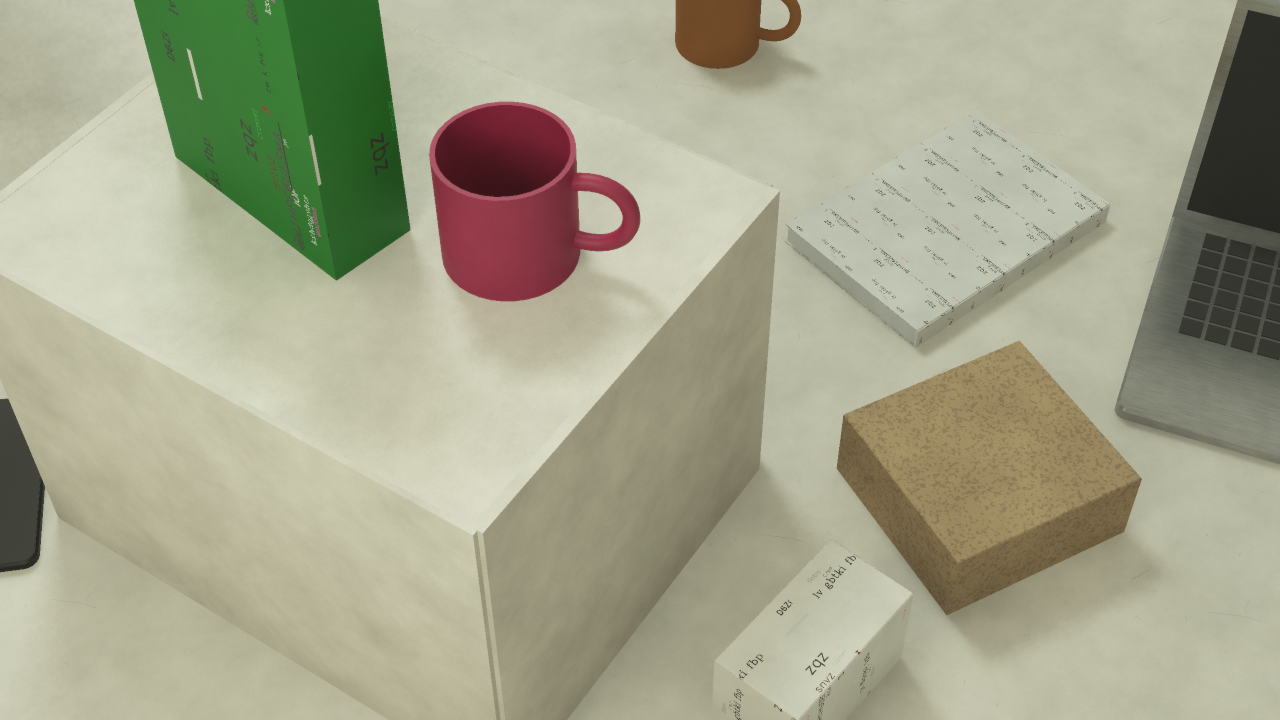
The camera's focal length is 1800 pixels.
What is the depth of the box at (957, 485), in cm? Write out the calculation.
True size ≈ 15.8 cm
Endpoints: (878, 523), (1091, 422)
Apparent size = √((1091 - 878)² + (523 - 422)²) = 236 px
Distance from the camera = focal length × true size / apparent size = 1800 × 15.8 / 236 = 120.5 cm
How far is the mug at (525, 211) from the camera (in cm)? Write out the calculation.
True size ≈ 10.9 cm
Endpoints: (463, 111), (567, 278)
Apparent size = √((567 - 463)² + (278 - 111)²) = 197 px
Distance from the camera = focal length × true size / apparent size = 1800 × 10.9 / 197 = 99.6 cm
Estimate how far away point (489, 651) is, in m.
0.98
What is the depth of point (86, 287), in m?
1.01
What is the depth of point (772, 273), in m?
1.11
